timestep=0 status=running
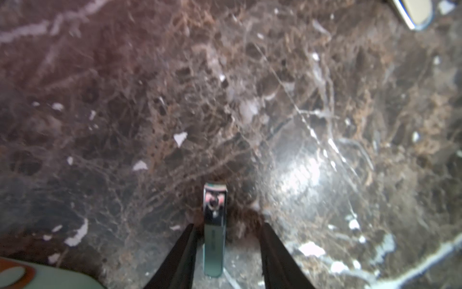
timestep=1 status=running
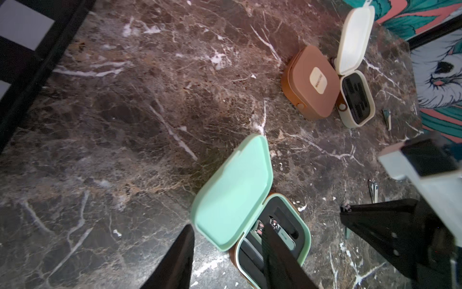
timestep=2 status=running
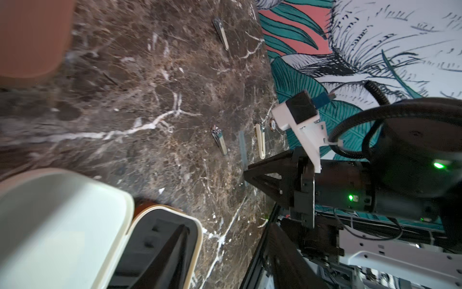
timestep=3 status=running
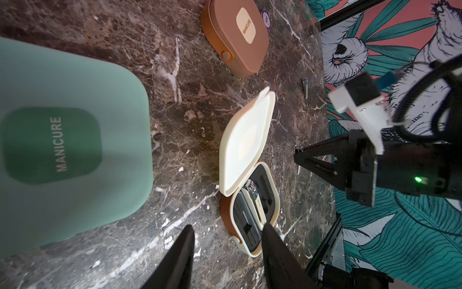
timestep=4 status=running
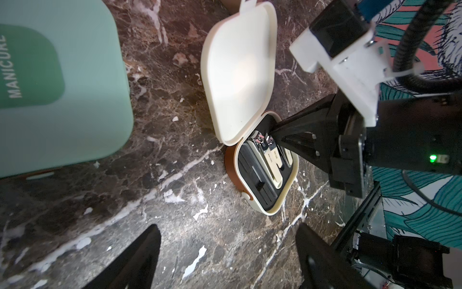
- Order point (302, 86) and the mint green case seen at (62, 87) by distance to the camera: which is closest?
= mint green case seen at (62, 87)
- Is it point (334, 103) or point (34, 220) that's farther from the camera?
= point (334, 103)
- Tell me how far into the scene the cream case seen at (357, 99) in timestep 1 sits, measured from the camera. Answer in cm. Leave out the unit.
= 36.6
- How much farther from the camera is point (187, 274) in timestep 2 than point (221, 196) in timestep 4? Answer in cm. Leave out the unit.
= 2.8
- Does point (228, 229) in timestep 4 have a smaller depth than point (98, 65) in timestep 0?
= nope
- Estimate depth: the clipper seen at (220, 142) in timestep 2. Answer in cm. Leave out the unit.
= 29.2
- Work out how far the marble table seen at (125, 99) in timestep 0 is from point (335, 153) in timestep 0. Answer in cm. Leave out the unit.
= 12.0
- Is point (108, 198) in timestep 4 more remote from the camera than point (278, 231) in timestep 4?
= nope
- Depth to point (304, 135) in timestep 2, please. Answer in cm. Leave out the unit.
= 19.1
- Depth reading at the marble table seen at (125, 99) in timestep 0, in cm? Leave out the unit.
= 8.9
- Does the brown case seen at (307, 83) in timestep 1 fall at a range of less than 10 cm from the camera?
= nope
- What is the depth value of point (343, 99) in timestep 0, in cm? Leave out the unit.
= 8.7
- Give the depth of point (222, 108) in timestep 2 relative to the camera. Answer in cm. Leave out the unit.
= 31.5
